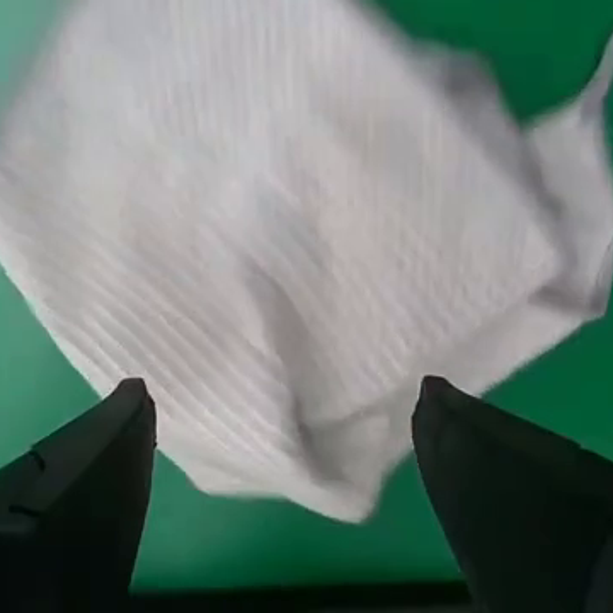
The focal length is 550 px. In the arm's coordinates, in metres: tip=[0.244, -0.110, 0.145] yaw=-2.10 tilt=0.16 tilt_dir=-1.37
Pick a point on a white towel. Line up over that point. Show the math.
White towel: pixel (288, 230)
Going straight down, the gripper lands at: (218, 280)
Offset right in the image ~ 0.026 m
Offset up in the image ~ 0.023 m
Image right, in the arm's axes = (cos(yaw), sin(yaw)) = (cos(-2.10), sin(-2.10)) = (-0.505, -0.863)
Image up, in the arm's axes = (-sin(yaw), cos(yaw)) = (0.863, -0.505)
Move = offset right * image right + offset up * image up = 0.026 * (-0.505, -0.863) + 0.023 * (0.863, -0.505) = (0.007, -0.034) m
New position = tip + move = (0.244, -0.110) + (0.007, -0.034) = (0.251, -0.144) m
Length of the move = sqrt(0.007**2 + (-0.034)**2) = 0.035 m
Lined up already (within 0.02 m)? 0.035 >= 0.02, so no
